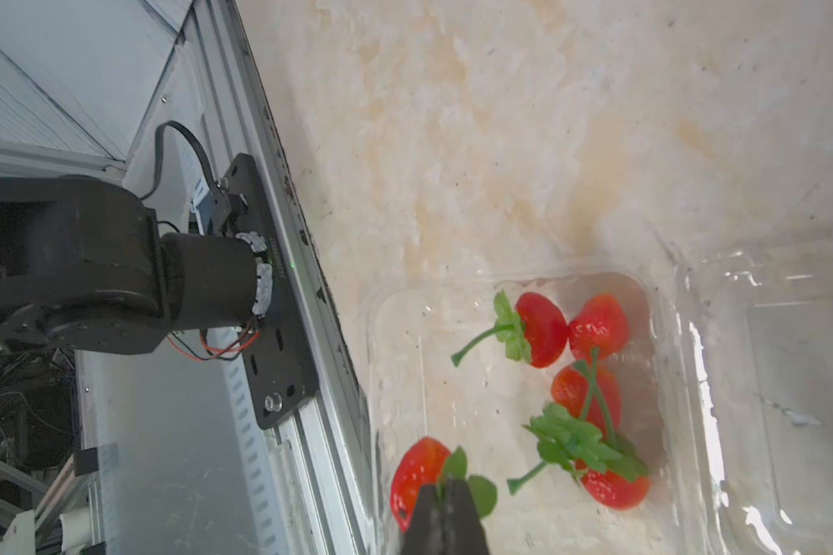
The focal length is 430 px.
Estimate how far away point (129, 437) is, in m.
0.487
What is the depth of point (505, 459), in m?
0.195
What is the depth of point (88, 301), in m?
0.223
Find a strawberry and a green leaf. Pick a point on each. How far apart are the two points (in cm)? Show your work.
Strawberry: pixel (597, 327), depth ~ 15.7 cm
Green leaf: pixel (456, 463), depth ~ 14.5 cm
Gap across the image ~ 6.5 cm
Depth gap = 15.7 - 14.5 = 1.2 cm
Straight-line distance = sqrt(gap across the image**2 + depth gap**2) = sqrt(6.5**2 + 1.2**2) = 6.6 cm
